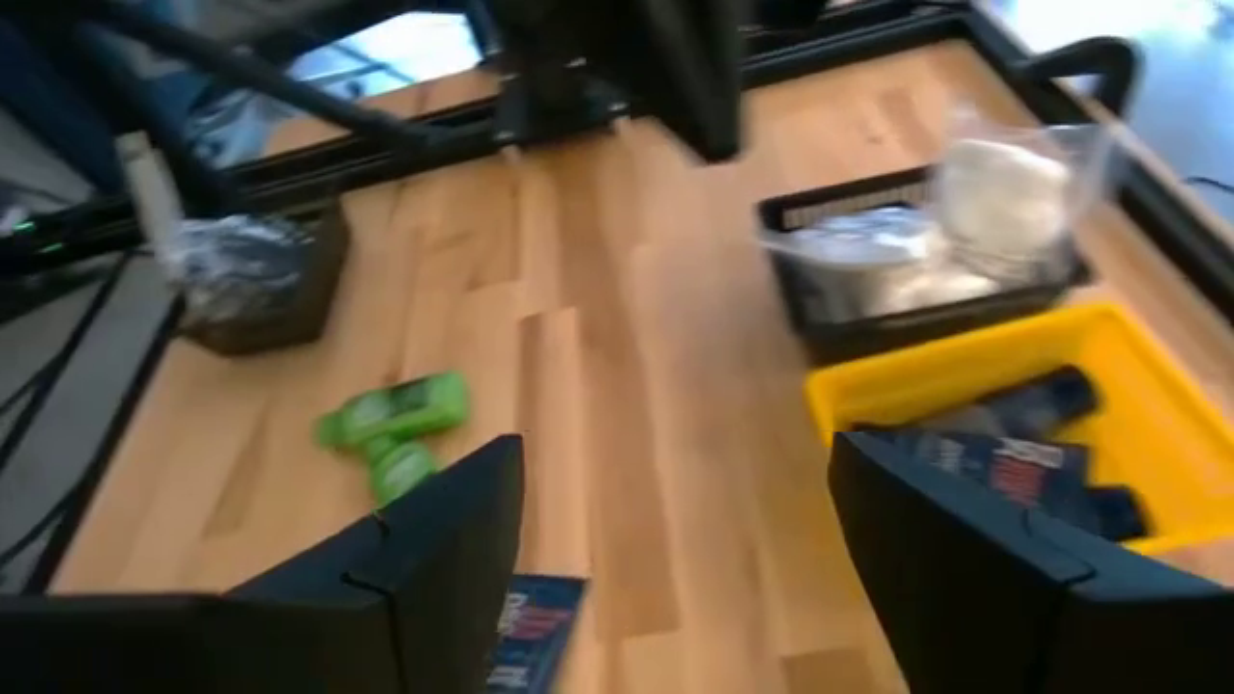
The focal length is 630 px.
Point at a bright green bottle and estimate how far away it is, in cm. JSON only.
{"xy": [405, 411], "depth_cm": 39.2}
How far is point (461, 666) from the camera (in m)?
0.076
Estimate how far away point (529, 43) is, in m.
0.542
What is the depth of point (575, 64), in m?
0.560
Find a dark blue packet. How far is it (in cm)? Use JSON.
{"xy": [542, 596], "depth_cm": 32.2}
